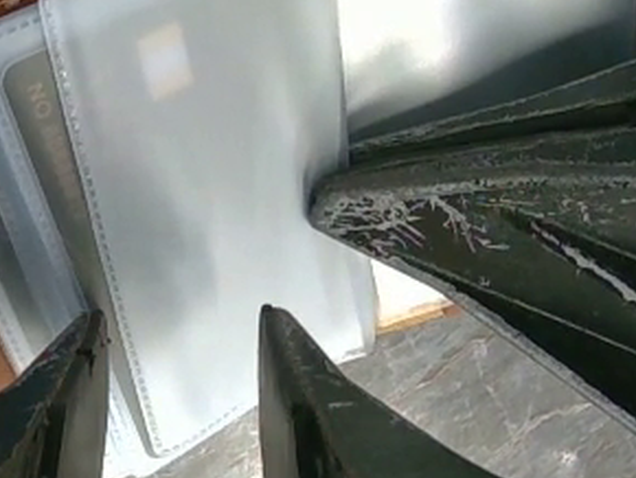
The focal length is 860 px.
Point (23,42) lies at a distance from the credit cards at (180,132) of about 0.03 meters.
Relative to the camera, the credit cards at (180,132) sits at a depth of 0.14 meters.
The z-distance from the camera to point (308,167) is 0.17 meters.
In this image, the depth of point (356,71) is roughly 0.16 meters.
